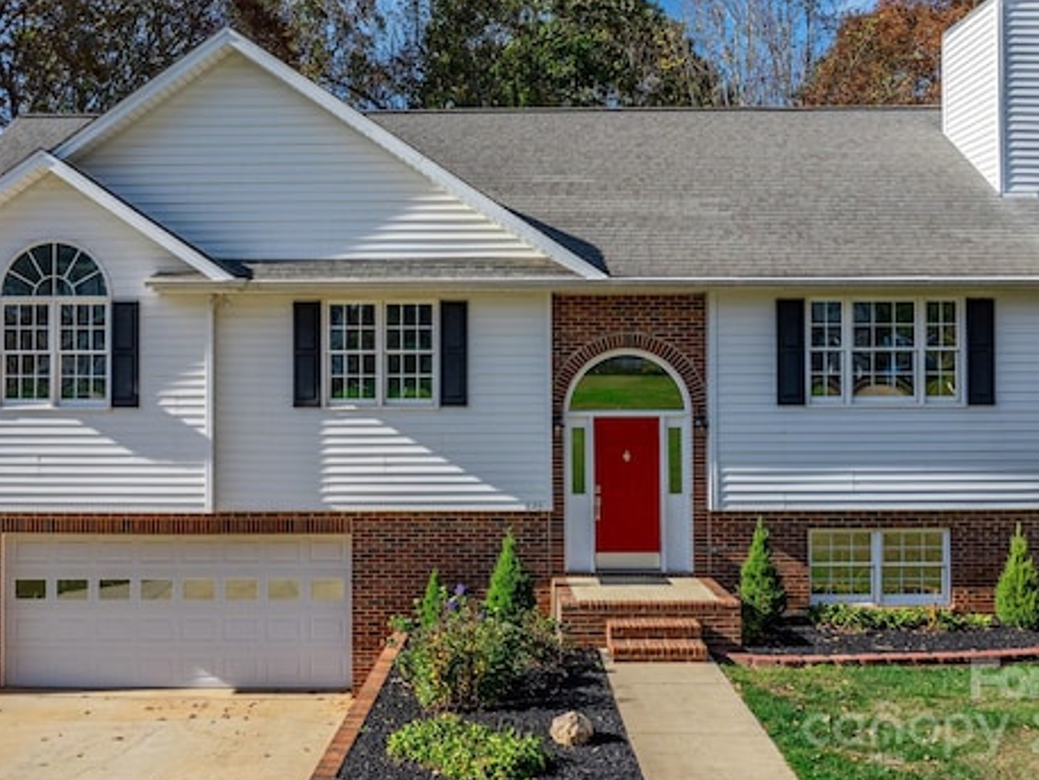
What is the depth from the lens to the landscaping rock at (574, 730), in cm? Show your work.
Edge pixels: (549, 729), (594, 729)
True size parallel to the image plane ≈ 36.6 cm
Size in the image = 594 - 549 = 45 px
Focal length ≈ 940 px
Depth = focal length × true size / size in the image = 940 × 36.6 / 45 = 764.5 cm
